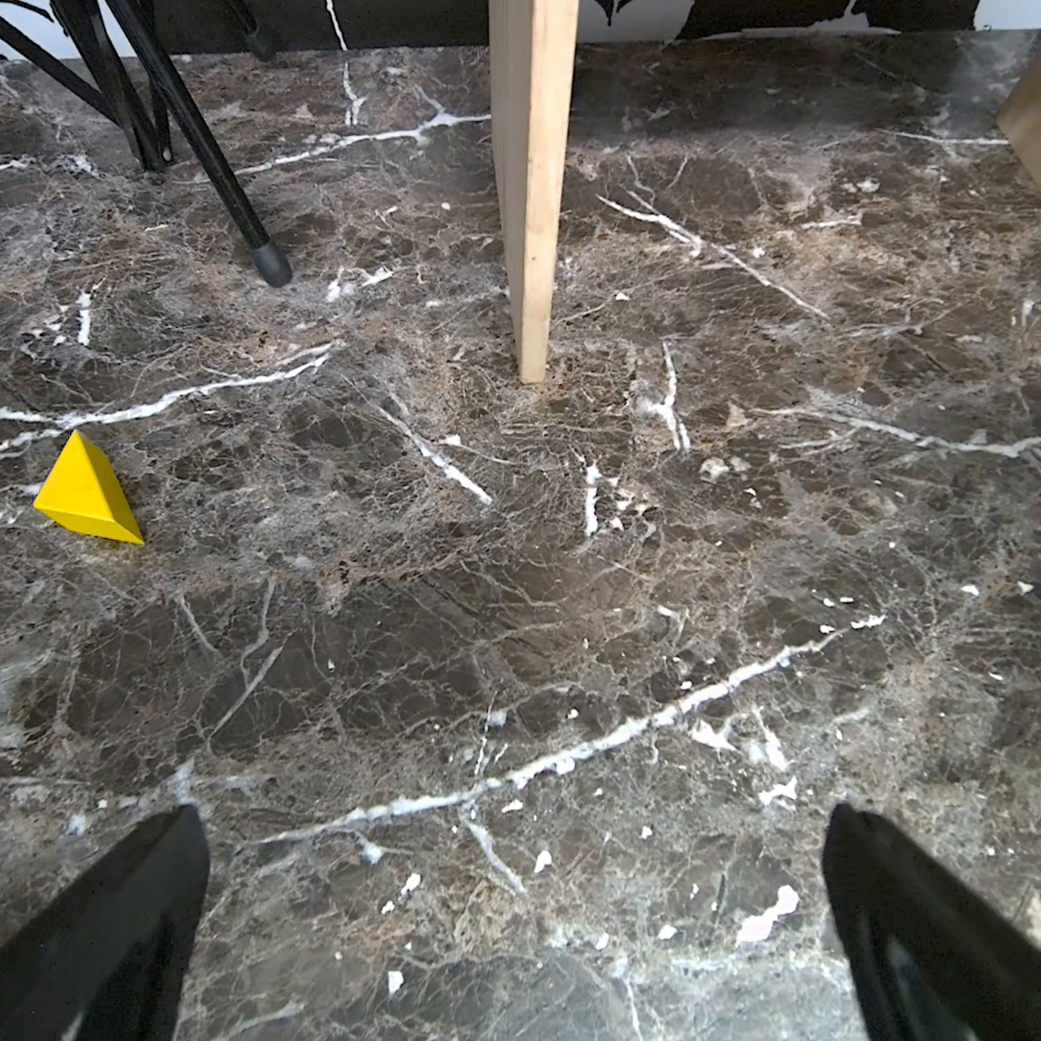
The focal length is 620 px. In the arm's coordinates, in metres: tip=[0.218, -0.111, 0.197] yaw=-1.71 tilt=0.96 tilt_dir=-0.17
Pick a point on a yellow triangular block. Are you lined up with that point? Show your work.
Yellow triangular block: pixel (81, 498)
Where the gripper would land, going straight down: (505, 841)
Error right in the picture ≈ -0.200 m
Error up in the picture ≈ 0.133 m
Picture right, in the arm's axes = (cos(yaw), sin(yaw)) = (cos(-1.71), sin(-1.71)) = (-0.139, -0.990)
Picture up, in the arm's axes = (-sin(yaw), cos(yaw)) = (0.990, -0.139)
Move = error right × picture right + error up × picture up = -0.200 × (-0.139, -0.990) + 0.133 × (0.990, -0.139) = (0.159, 0.180) m
Target = tip + move = (0.218, -0.111) + (0.159, 0.180) = (0.377, 0.069) m
Length of the move = √(0.159² + 0.180²) = 0.240 m
Lined up (within 0.02 m)? 0.240 ≥ 0.02, so no
